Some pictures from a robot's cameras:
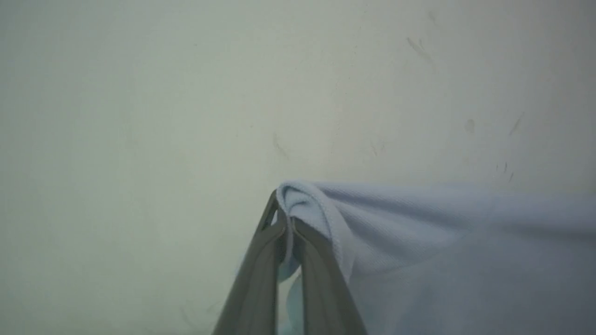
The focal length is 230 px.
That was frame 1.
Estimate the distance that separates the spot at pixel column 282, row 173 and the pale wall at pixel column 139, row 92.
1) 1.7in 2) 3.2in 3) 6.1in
3
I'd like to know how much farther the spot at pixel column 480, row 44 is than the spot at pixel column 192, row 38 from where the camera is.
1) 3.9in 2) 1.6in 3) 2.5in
2
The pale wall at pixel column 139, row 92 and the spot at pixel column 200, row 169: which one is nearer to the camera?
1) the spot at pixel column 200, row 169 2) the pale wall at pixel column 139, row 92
2
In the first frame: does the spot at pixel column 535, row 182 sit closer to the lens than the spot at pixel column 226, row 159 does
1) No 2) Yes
1
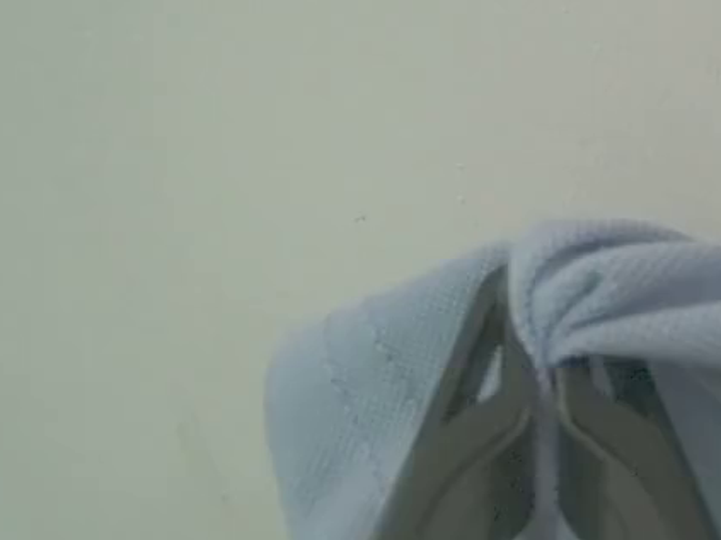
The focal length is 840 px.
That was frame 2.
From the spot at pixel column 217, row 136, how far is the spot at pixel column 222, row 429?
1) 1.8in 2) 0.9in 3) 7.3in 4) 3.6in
4
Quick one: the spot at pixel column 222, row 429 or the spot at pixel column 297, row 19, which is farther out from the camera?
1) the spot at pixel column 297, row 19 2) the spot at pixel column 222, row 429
2
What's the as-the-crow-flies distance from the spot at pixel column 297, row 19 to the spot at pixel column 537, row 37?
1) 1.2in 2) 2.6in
2
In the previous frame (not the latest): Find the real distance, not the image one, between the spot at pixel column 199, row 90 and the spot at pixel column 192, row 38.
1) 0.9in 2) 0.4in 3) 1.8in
3
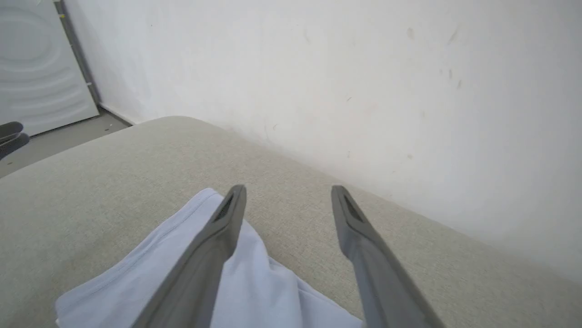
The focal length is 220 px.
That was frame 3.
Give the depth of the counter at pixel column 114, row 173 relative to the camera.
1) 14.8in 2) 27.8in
1
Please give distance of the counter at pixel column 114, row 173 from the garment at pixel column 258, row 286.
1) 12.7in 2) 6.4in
1
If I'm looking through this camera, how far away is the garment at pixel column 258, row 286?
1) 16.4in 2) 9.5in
2
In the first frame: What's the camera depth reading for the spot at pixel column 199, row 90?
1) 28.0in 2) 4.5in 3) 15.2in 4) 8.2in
4
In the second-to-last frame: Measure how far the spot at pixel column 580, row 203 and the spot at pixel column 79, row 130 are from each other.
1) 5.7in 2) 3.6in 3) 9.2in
1
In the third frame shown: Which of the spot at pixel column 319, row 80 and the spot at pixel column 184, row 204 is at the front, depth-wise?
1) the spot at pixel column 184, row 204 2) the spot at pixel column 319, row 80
1
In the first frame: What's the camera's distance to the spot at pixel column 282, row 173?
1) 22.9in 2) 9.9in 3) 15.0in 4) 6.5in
2
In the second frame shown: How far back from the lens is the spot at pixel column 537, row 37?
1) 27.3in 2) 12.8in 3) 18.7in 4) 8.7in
4
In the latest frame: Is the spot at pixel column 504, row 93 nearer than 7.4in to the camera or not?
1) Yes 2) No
2
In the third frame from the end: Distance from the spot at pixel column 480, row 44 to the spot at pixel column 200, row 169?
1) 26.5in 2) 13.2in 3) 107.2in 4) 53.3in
2
